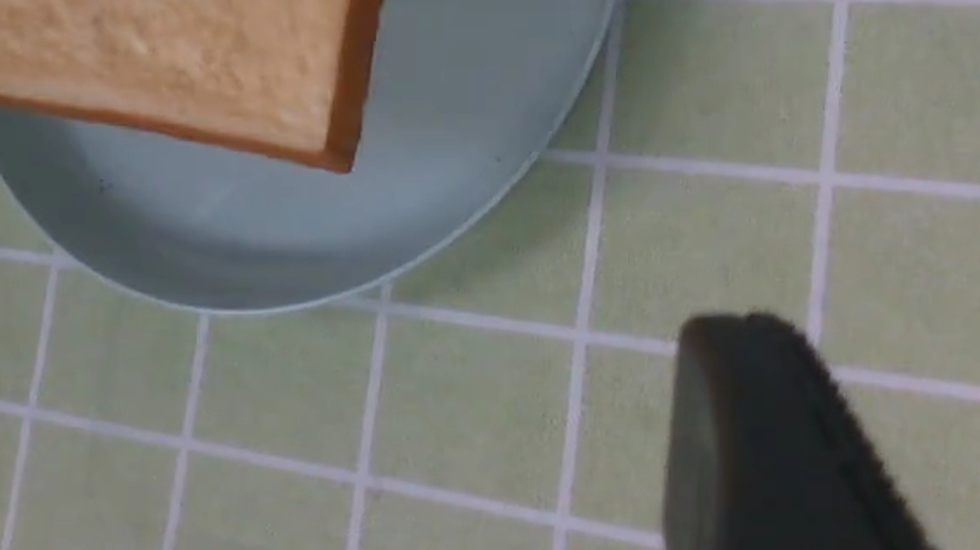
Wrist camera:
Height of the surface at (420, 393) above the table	0.0 cm
